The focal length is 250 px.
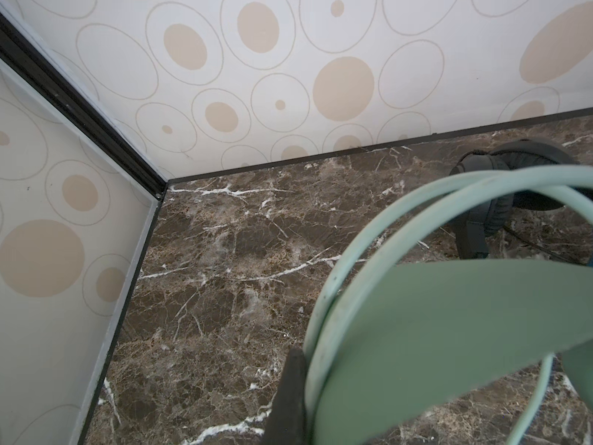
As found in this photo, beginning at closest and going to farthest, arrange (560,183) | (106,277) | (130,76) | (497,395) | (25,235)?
(560,183) < (497,395) < (25,235) < (130,76) < (106,277)

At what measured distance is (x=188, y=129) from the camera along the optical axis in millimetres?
487

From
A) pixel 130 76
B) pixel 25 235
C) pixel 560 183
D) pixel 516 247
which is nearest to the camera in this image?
pixel 560 183

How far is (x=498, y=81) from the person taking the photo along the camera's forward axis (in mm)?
402

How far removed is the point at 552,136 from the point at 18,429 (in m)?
0.868

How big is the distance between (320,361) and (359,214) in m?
0.354

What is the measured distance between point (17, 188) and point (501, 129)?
75.9cm

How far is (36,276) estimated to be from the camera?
0.371 meters

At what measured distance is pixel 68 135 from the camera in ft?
1.429

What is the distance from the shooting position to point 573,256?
0.301 metres

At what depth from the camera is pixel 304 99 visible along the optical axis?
0.437m

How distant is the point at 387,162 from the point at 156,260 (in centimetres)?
44.8

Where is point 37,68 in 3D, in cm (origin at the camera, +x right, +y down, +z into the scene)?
(-36.8, -20.6, 37.7)

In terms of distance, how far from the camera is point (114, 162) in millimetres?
508

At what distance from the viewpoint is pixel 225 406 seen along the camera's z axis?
1.043ft

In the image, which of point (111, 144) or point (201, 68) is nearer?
point (201, 68)

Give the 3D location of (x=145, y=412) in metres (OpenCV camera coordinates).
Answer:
(-0.197, 0.233, 0.338)

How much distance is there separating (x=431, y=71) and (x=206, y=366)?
0.539 meters

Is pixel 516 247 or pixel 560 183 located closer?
pixel 560 183

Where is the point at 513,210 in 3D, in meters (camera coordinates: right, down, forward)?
(0.320, -0.016, 0.348)

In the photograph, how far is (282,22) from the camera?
0.347m

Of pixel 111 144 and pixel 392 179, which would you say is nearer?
pixel 392 179

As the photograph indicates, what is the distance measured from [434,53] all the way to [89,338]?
2.287 ft
